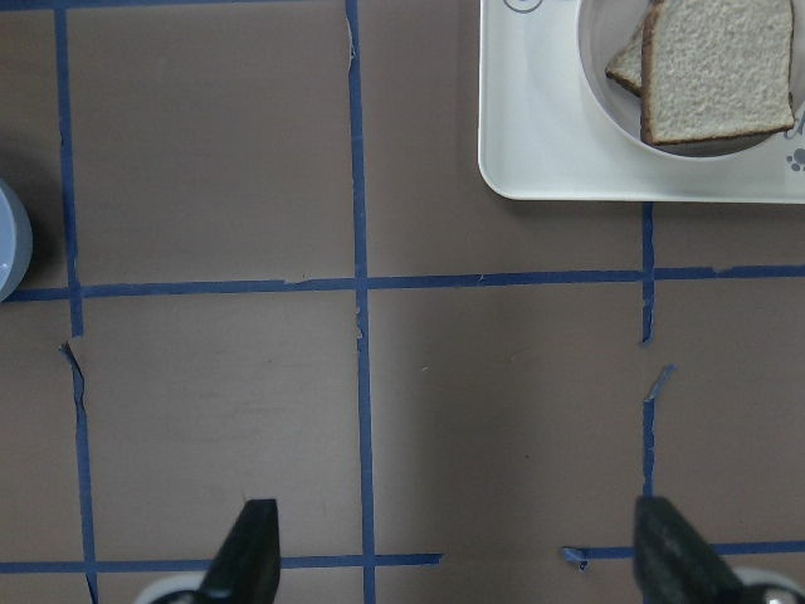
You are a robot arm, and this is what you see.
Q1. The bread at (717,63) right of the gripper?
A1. Yes

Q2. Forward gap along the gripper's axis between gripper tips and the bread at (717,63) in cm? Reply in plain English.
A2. Roughly 31.6 cm.

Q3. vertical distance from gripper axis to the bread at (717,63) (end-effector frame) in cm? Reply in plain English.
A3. Looks like 20.9 cm up.

